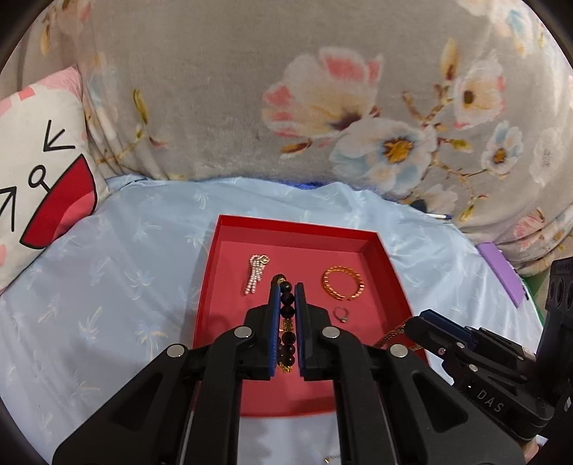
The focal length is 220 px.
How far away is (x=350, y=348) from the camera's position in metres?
0.067

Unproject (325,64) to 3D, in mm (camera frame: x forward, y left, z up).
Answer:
(251, -56, 246)

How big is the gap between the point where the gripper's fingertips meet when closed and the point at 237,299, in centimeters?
14.5

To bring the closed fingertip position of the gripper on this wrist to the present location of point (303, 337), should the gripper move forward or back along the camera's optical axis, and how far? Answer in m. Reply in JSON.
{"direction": "back", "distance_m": 0.054}

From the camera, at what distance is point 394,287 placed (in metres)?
0.269

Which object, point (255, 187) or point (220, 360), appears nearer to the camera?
point (220, 360)

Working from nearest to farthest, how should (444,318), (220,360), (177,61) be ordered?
(220,360)
(444,318)
(177,61)

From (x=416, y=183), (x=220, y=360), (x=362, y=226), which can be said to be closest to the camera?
(x=220, y=360)

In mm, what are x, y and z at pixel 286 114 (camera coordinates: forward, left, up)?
(322, 0, 192)

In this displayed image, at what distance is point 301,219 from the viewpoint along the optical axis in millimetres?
350

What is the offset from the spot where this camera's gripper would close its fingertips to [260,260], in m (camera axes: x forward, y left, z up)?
(0.165, 0.035, -0.004)

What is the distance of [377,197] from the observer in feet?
1.416

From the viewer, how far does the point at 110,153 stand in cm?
33.2

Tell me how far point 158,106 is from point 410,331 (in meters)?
0.445

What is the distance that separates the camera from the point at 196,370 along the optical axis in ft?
0.209

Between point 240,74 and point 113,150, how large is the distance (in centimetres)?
30.5

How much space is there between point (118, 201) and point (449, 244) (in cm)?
67.1

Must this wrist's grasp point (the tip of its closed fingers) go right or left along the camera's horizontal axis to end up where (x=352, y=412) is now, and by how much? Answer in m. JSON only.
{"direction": "right", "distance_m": 0.018}

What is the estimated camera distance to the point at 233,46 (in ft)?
0.731

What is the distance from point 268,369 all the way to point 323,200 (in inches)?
14.27

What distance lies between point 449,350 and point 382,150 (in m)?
0.368

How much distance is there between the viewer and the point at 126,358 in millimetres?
159

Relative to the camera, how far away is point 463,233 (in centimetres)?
48.8

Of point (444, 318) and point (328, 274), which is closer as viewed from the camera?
point (444, 318)

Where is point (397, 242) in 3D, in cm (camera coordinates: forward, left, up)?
(36.9, -20.3, -1.9)

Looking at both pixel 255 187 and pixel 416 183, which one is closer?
pixel 255 187

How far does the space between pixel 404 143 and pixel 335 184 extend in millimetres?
163
